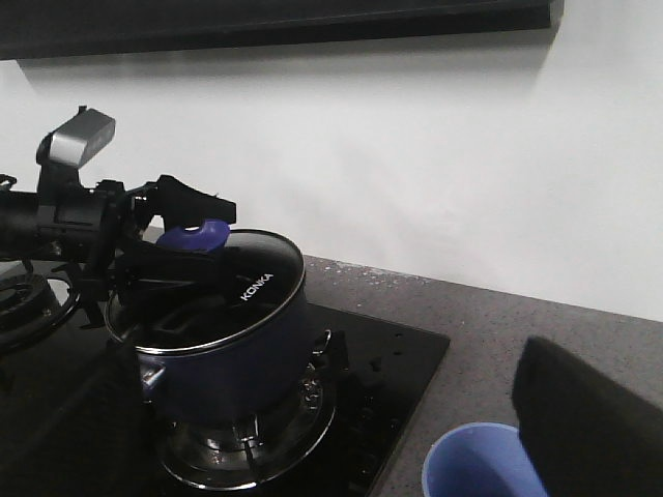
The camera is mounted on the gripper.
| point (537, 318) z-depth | 545 mm |
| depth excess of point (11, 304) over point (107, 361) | 567 mm |
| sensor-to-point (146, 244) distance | 383 mm |
